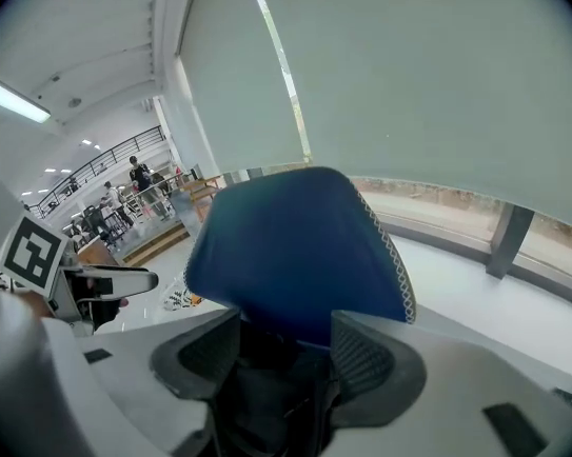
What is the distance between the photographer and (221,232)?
310 mm

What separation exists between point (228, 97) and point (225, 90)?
6.0 cm

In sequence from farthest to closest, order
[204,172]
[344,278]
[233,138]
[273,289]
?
[204,172], [233,138], [273,289], [344,278]

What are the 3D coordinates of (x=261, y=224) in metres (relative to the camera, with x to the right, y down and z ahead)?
(-0.041, -0.006, 0.263)

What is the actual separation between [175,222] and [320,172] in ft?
11.305

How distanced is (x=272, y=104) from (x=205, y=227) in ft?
2.480

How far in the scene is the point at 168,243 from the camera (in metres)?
2.365

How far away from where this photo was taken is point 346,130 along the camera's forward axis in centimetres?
51.1

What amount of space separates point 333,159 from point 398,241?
1.542ft

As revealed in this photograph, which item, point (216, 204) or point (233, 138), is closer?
point (216, 204)

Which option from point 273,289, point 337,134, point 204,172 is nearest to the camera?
point 273,289

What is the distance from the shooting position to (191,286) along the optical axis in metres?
0.339

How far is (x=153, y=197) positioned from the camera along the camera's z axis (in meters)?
2.739

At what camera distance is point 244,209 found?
0.904ft

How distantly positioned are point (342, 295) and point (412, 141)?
0.482 meters

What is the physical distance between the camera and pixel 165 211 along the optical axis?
3208 millimetres

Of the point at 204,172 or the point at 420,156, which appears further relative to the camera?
the point at 204,172

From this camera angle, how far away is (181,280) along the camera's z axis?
1.058m

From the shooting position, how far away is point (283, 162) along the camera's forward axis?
0.887 meters

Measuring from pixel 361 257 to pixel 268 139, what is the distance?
3.027 ft

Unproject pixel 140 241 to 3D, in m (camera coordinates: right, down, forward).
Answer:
(-2.869, 0.254, 2.489)

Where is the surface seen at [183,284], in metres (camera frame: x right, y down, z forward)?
(-0.750, 0.412, 1.014)

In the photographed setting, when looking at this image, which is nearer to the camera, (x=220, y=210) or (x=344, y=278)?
(x=344, y=278)
